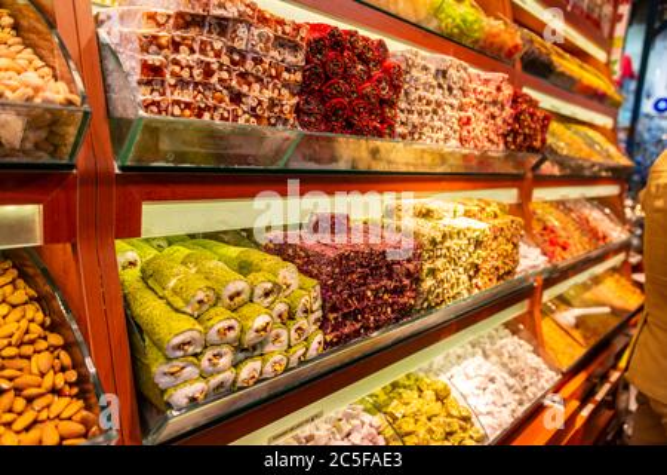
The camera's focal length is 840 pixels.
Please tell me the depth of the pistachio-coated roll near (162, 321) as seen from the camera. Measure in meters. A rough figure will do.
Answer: 1.22 meters.
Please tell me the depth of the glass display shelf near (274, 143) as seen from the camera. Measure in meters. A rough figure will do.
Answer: 1.36 meters.
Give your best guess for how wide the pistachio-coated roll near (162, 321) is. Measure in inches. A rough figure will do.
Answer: 2 inches.
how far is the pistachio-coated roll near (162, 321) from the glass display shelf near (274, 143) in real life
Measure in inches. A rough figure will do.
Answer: 14 inches.
